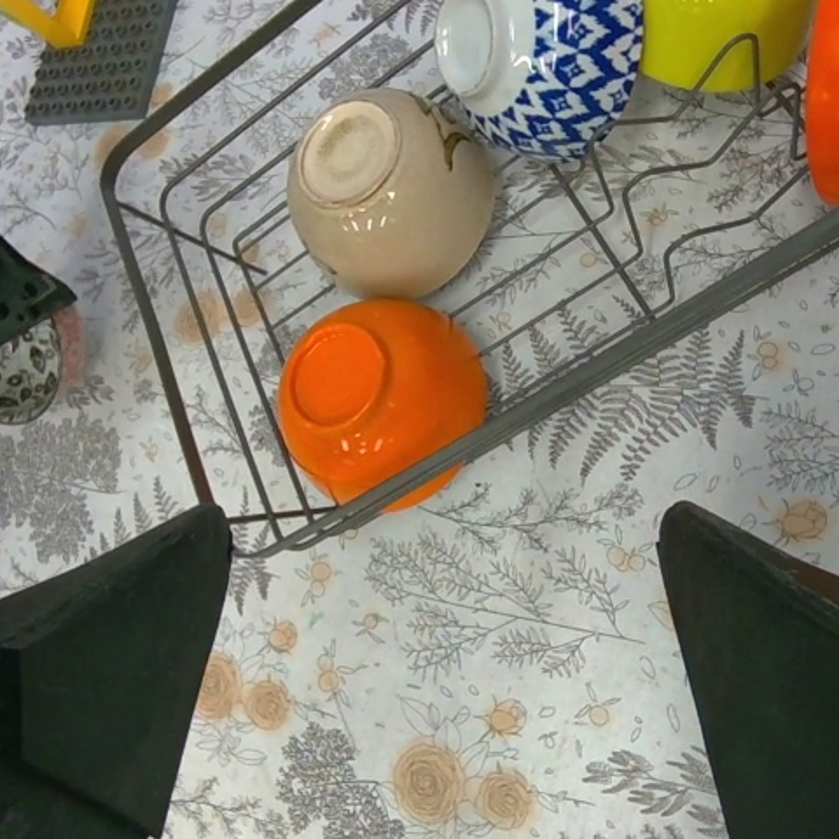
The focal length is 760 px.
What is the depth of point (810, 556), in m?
0.344
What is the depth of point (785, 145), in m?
0.385
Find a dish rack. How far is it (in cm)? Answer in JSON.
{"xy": [567, 201], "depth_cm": 42.6}
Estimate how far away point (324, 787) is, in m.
0.411
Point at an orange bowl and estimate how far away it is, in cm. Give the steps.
Pixel: (381, 376)
Endpoints: (286, 438), (466, 335)
Size in the image = √((466 - 286)² + (438 - 335)²) = 207 px
Actual size ≈ 10.5 cm
Distance = focal length × actual size / size in the image = 760 × 10.5 / 207 = 38.6 cm
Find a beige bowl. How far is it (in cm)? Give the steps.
Pixel: (392, 182)
Endpoints: (308, 128), (465, 264)
Size in the image = √((465 - 308)² + (264 - 128)²) = 208 px
Actual size ≈ 10.8 cm
Distance = focal length × actual size / size in the image = 760 × 10.8 / 208 = 39.5 cm
